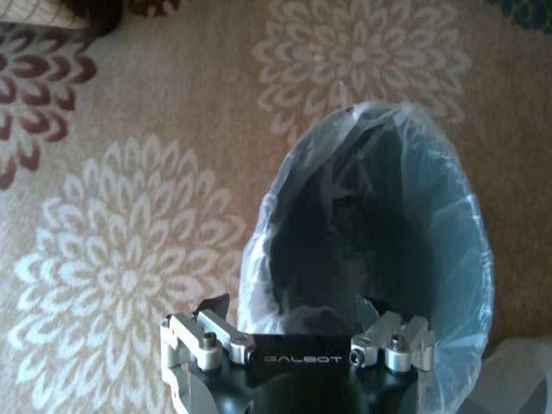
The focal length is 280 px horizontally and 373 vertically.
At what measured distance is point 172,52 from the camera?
0.623 metres

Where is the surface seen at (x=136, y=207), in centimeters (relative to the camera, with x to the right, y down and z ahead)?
(-28.3, -0.3, 55.0)

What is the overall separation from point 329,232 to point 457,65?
0.397m

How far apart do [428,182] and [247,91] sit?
402mm

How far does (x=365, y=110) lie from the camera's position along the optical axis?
0.283 meters

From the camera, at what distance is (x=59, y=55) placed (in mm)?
634

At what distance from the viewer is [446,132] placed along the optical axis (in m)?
0.552

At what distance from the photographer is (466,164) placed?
54.0 centimetres

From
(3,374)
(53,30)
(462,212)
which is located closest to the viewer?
(462,212)

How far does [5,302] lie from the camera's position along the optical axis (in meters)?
0.519

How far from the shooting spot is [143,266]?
0.525m

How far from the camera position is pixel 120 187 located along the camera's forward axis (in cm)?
56.0

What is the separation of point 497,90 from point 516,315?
0.333 metres

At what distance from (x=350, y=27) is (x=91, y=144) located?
586 mm

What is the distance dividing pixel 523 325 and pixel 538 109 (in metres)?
0.324

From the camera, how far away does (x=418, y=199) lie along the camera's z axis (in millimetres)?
334

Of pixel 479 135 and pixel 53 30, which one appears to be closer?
pixel 479 135

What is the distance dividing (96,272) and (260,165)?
349mm

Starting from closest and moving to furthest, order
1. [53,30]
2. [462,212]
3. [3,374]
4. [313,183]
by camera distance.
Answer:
[462,212] < [313,183] < [3,374] < [53,30]

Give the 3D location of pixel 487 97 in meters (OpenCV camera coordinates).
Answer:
(0.422, -0.170, 0.563)

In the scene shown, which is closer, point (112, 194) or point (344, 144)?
point (344, 144)

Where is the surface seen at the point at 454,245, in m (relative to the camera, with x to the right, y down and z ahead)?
(0.188, 0.029, 0.299)

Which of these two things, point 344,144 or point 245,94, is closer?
point 344,144
